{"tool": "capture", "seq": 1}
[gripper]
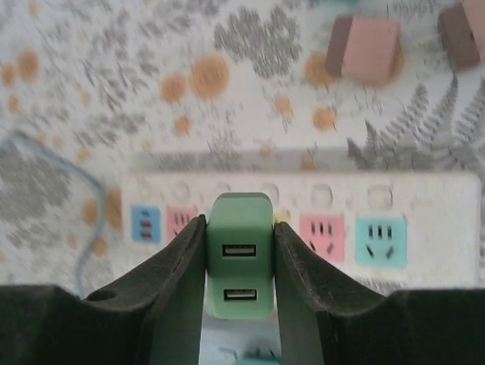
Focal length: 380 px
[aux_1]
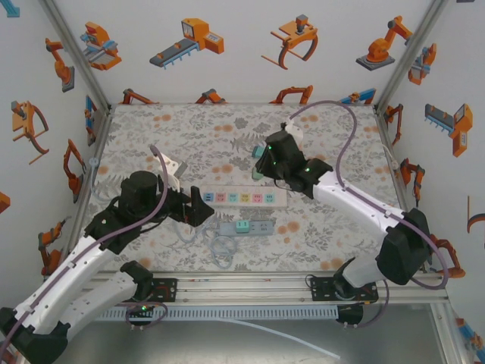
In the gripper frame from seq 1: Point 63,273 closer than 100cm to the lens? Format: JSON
{"value": true}

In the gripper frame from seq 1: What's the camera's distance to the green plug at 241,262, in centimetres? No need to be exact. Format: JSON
{"value_cm": 14}

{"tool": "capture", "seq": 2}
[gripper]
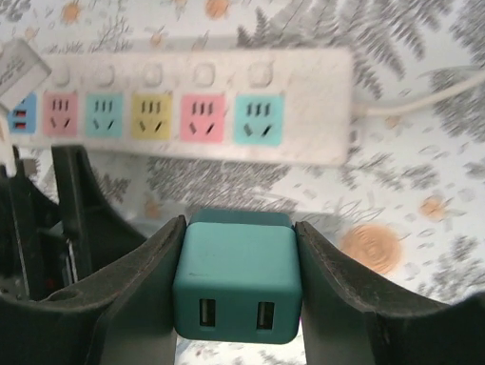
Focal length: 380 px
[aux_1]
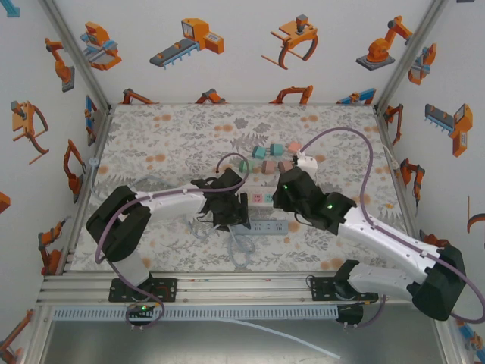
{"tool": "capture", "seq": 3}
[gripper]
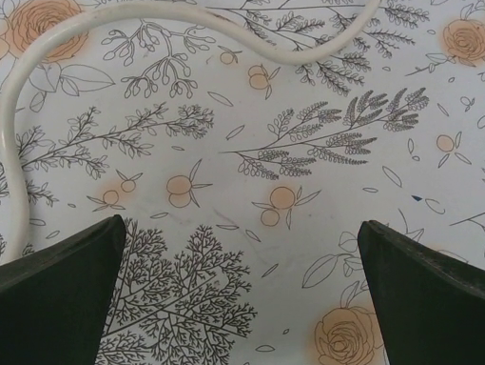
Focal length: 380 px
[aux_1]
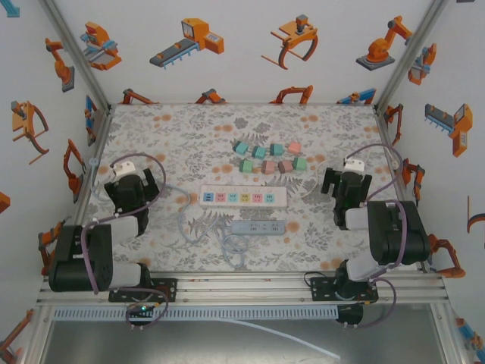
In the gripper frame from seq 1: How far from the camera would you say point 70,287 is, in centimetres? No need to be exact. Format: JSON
{"value_cm": 45}

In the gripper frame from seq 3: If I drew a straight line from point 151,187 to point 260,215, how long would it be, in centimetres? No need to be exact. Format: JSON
{"value_cm": 5}

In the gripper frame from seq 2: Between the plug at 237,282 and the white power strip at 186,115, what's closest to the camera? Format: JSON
{"value": "plug"}

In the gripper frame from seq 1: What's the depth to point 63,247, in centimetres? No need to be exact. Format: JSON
{"value_cm": 45}

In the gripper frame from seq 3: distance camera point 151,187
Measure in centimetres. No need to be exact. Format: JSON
{"value_cm": 17}

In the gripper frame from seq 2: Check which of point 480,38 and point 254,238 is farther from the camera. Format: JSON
{"value": "point 480,38"}

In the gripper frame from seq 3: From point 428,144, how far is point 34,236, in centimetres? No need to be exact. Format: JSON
{"value_cm": 19}

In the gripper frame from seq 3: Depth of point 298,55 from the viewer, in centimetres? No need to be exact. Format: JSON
{"value_cm": 19}

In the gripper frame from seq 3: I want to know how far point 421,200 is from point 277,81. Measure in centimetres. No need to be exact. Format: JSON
{"value_cm": 9}

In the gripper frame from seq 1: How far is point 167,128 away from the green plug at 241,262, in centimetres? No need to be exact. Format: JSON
{"value_cm": 26}

